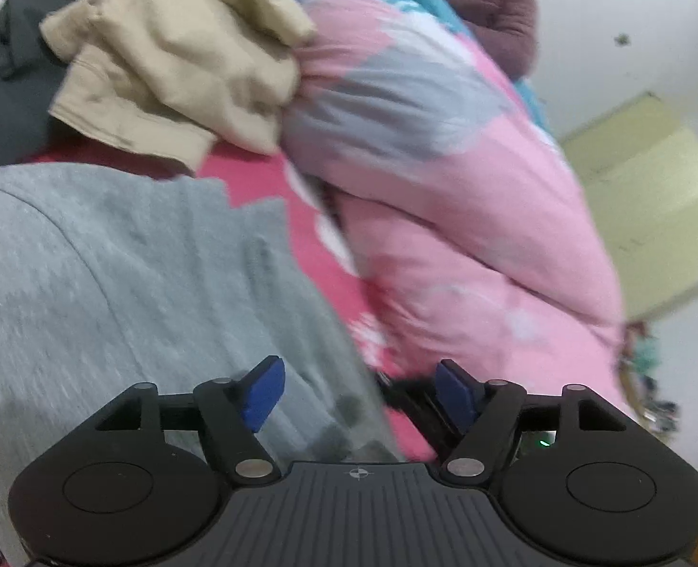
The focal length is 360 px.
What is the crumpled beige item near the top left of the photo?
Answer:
A piece of fabric, possibly a garment.
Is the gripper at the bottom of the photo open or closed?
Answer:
It is open.
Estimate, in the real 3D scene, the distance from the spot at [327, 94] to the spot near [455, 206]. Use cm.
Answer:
18.5
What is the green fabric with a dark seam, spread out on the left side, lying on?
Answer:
The fabric with the seam is grey, not green; it lies on red patterned fabric.
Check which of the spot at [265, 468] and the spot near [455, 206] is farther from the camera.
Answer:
spot near [455, 206]
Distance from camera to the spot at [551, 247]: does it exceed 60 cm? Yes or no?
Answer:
no
